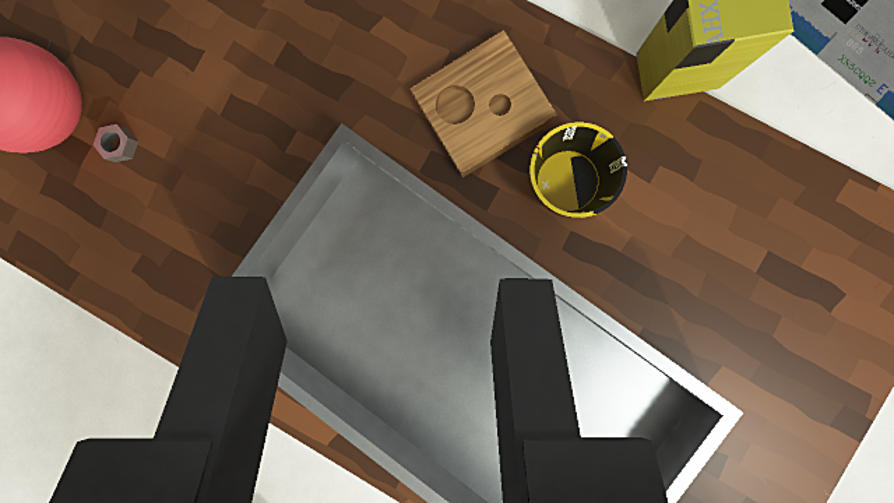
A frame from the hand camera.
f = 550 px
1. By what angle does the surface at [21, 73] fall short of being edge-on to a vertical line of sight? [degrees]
41 degrees
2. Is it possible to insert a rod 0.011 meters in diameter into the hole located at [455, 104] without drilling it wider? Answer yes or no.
yes
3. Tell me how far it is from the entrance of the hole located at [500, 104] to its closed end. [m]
0.007 meters
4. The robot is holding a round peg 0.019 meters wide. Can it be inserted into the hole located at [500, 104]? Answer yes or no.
no
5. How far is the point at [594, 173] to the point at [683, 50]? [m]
0.083 meters
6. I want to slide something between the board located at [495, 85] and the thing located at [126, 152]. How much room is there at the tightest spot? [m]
0.171 meters
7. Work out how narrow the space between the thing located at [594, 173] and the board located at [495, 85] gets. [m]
0.012 meters
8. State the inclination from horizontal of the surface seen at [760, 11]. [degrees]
0 degrees
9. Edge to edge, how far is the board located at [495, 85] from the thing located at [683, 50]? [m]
0.052 meters
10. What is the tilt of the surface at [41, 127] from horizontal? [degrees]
77 degrees
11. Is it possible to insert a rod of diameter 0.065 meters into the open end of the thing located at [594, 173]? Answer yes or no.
no
